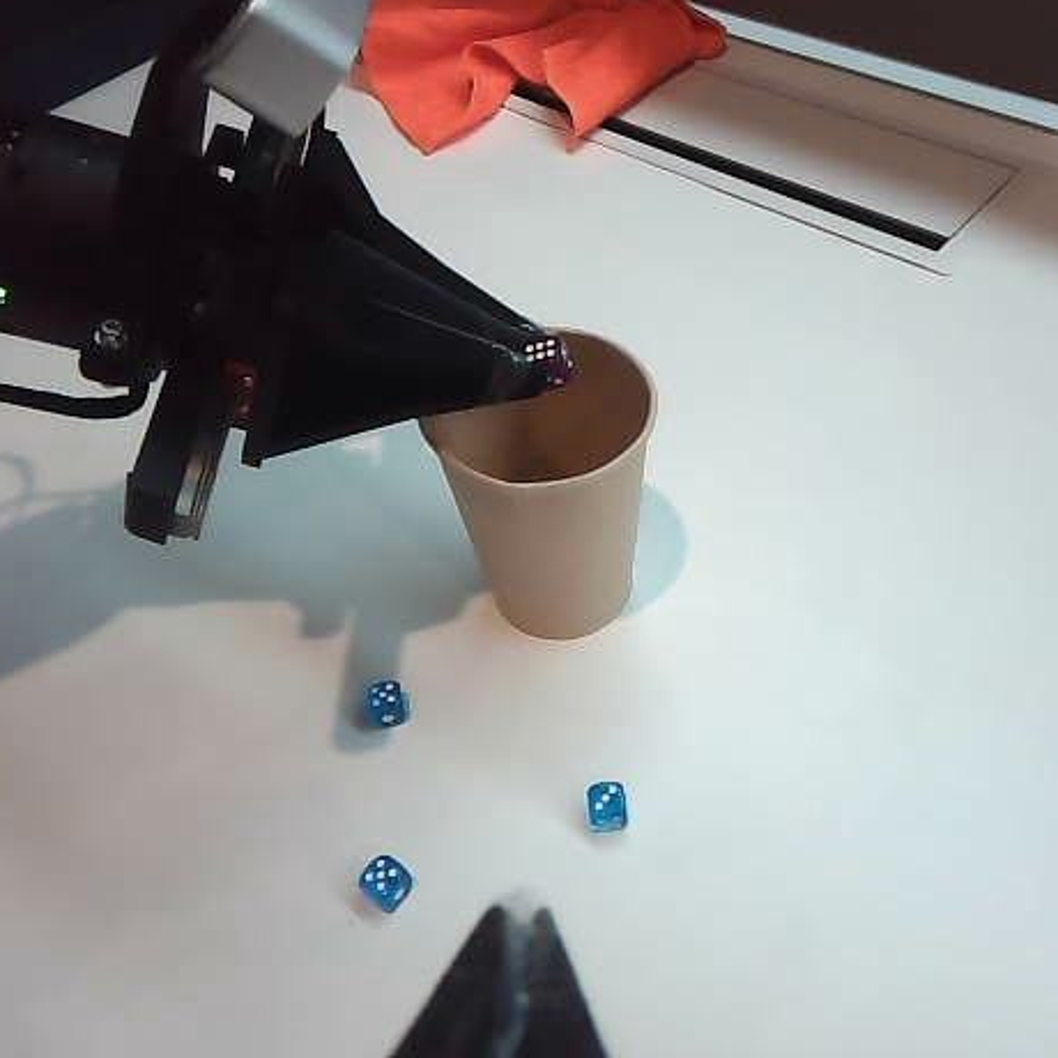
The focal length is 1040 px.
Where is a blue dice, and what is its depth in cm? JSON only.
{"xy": [606, 794], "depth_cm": 32.5}
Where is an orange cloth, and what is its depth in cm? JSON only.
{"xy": [447, 47], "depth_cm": 66.6}
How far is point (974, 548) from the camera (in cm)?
39.8
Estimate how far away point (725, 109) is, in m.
0.630
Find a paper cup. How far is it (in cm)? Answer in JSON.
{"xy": [527, 534], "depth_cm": 32.7}
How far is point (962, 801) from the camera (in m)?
0.331
